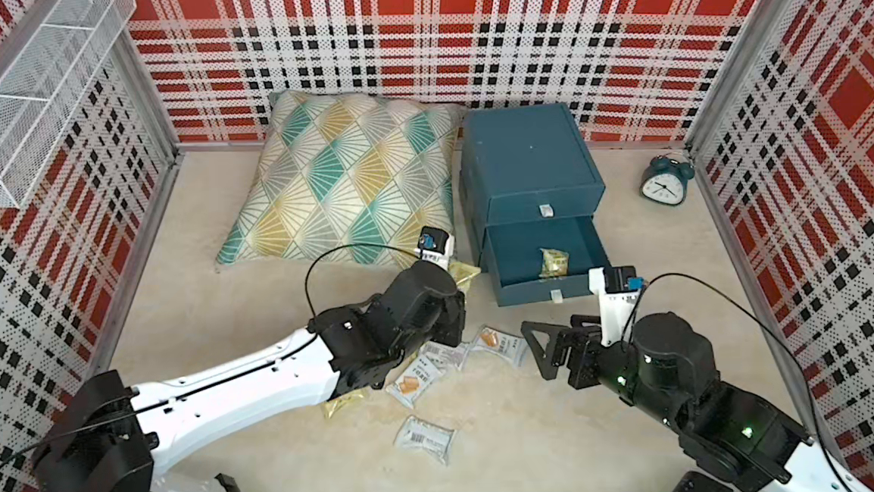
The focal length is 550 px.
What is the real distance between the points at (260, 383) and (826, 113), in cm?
94.8
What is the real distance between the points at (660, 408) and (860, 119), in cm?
58.4
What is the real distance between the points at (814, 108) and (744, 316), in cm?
48.6
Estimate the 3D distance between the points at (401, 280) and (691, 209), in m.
0.783
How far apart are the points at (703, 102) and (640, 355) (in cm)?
83.8
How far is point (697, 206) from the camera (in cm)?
113.4
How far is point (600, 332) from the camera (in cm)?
64.6
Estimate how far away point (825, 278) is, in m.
0.901
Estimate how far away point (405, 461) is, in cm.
82.2
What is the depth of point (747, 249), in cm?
110.7
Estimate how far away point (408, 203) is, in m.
0.956
